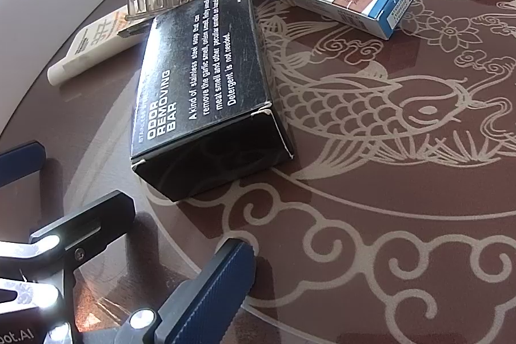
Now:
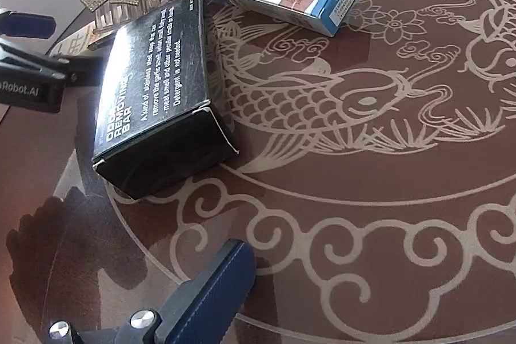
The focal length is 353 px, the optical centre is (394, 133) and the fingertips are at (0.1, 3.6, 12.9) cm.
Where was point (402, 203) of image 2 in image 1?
[467, 218]
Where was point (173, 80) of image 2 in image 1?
[225, 76]
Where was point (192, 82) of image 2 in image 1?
[248, 80]
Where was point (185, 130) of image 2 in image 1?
[234, 131]
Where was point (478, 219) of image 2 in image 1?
out of view
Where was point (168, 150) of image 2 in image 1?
[209, 150]
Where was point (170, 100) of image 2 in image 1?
[223, 99]
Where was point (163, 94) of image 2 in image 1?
[214, 90]
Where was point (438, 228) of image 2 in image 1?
[503, 244]
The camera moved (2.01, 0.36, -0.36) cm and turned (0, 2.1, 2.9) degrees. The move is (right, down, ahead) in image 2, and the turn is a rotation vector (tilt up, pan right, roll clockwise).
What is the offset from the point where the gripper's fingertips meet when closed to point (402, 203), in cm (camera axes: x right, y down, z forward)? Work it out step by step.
Same point in image 1: (467, 218)
Lens distortion: small
Corrected for the turn = (467, 218) rotated by (0, -2.1, -2.9) degrees = (458, 214)
Parallax in x = 458 - 402 = 56 px
Pixels from centre = 458 - 394 = 64 px
Depth = (focal length * move right - pixels from centre * move ahead) / parallax = (353 * 2.01 - 64 * (-0.36)) / 56 = (709.53 - (-23.04)) / 56 = 732.57 / 56 = 13.1 cm
Right of the camera = (x - centre x) * depth / focal length = (402 - 394) * 13.1 / 353 = 0.3 cm
Down from the camera = (y - centre y) * depth / focal length = (203 - 133) * 13.1 / 353 = 2.6 cm
From the fingertips = (right, down, depth) - fingertips = (0.3, 2.6, 13.1) - (0.1, 3.6, 12.9) = (0.2, -1.0, 0.2) cm
Between the fingers? yes
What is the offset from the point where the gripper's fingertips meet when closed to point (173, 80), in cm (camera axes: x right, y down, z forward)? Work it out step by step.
Same point in image 1: (225, 76)
Lens distortion: too large to triangulate
Depth ≈ 12.0 cm
Right of the camera ≈ -8.9 cm
Down from the camera ≈ -2.1 cm
From the fingertips = (right, down, depth) - fingertips = (-8.9, -2.1, 12.0) - (0.1, 3.6, 12.9) = (-9.0, -5.7, -0.9) cm
Between the fingers? no
